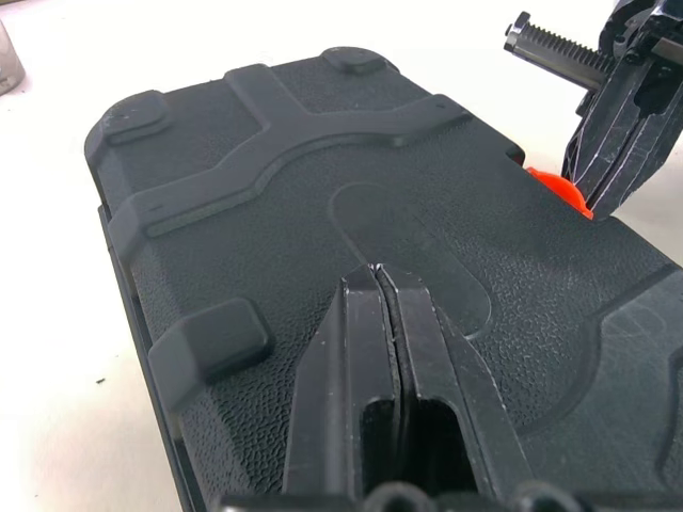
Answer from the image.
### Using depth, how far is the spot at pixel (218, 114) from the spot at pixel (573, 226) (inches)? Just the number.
5.1

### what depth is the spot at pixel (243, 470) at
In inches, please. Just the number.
3.2

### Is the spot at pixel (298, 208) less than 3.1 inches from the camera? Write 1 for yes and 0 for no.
0

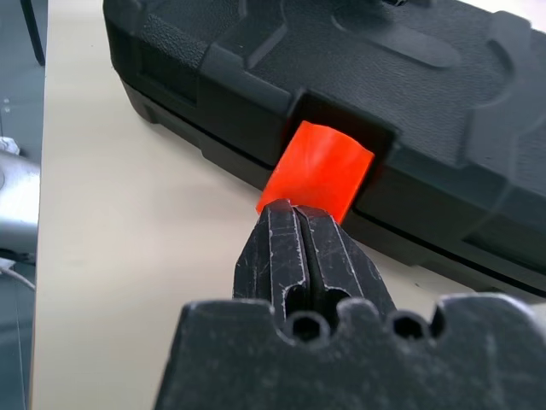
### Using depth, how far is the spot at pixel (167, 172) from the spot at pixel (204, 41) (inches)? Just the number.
2.7

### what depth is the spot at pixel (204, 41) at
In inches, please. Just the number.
4.8

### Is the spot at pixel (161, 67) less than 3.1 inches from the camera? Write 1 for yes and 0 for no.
0

